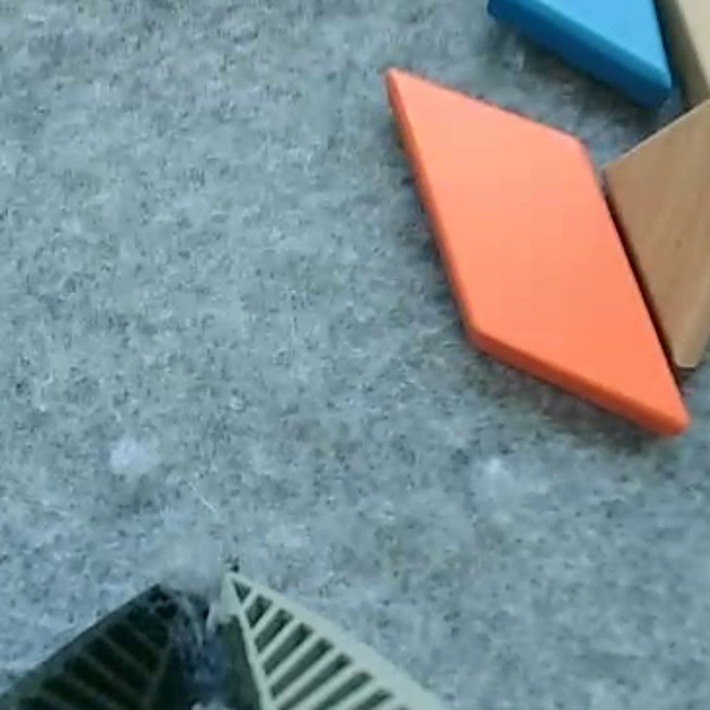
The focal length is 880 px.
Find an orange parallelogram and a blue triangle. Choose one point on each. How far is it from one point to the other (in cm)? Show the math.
Orange parallelogram: at (551, 301), depth ≈ 13.8 cm
Blue triangle: at (607, 30), depth ≈ 14.4 cm
Offset in the image plane ≈ 4.7 cm
Depth offset = 14.4 − 13.8 = 0.6 cm
Total distance = √(offset in the image plane² + depth offset²) = √(4.7² + 0.6²) = 4.7 cm
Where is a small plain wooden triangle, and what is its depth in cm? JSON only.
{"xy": [693, 194], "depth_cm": 13.4}
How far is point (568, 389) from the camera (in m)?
0.140
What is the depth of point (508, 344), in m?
0.138
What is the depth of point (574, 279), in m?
0.138
